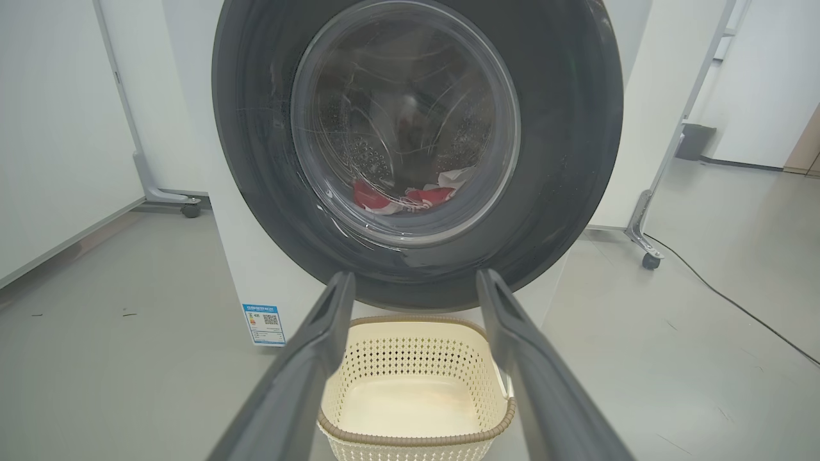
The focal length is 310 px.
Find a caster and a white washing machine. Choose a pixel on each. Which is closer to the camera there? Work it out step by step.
Caster: pixel (650, 263), depth ~ 103.0 cm
White washing machine: pixel (405, 120), depth ~ 44.9 cm
Depths: 44.9 < 103.0
Closer: white washing machine
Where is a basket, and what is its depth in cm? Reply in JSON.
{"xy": [417, 402], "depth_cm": 53.6}
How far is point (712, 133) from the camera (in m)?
2.249
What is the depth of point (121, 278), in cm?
63.0
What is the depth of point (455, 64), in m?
0.396
